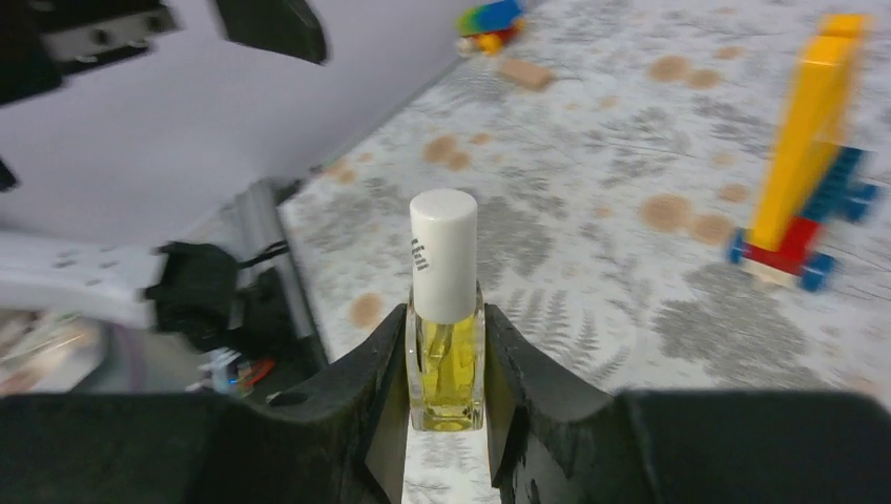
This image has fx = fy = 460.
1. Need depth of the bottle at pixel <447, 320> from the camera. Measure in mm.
Maybe 112 mm.
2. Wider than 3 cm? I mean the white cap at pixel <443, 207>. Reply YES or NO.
NO
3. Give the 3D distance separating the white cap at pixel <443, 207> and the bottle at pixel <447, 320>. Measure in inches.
1.1 in
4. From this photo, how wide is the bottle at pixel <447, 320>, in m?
roughly 0.019 m
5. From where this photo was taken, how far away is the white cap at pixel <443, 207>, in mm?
Estimated at 101 mm.
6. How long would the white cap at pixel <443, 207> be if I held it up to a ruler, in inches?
I make the white cap at pixel <443, 207> about 1.3 in.
